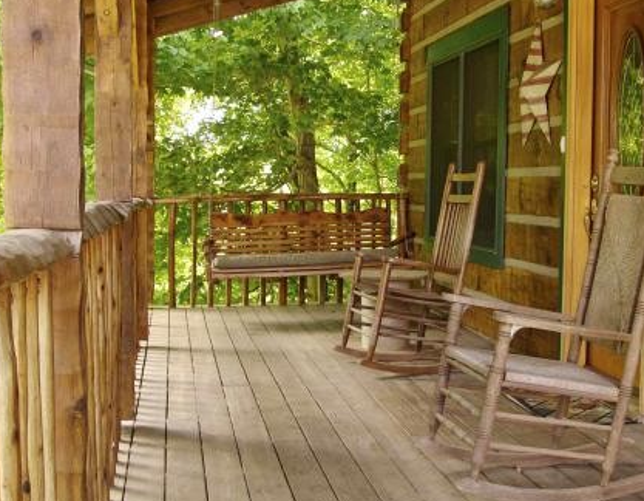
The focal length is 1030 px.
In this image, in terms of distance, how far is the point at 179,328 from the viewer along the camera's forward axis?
7.53 m

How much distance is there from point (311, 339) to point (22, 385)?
5.25m

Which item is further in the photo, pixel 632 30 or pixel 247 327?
pixel 247 327

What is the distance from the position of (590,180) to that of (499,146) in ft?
4.31

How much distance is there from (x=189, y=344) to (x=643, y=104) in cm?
344

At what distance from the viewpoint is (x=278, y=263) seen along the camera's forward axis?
26.2ft

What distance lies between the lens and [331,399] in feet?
15.8

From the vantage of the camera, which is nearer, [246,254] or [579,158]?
[579,158]

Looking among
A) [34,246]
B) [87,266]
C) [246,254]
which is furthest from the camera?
[246,254]

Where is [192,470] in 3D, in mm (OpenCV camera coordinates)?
(-451, 768, 3643)

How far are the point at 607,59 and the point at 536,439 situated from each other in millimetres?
1980

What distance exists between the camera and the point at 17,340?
5.53 ft

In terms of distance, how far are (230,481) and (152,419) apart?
1.03m

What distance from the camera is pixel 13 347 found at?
1586mm

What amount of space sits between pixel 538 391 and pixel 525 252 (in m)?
2.63

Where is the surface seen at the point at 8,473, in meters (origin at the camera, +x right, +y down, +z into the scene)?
(-0.46, 0.33, 1.56)

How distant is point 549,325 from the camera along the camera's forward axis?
10.5ft

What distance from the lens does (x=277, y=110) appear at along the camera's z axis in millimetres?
12361

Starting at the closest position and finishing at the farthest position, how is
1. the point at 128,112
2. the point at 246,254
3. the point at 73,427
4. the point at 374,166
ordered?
the point at 73,427
the point at 128,112
the point at 246,254
the point at 374,166

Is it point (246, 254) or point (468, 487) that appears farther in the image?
point (246, 254)

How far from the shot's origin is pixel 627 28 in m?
4.71

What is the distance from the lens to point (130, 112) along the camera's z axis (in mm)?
4099

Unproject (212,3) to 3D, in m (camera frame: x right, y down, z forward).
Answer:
(-0.92, -2.08, 8.76)
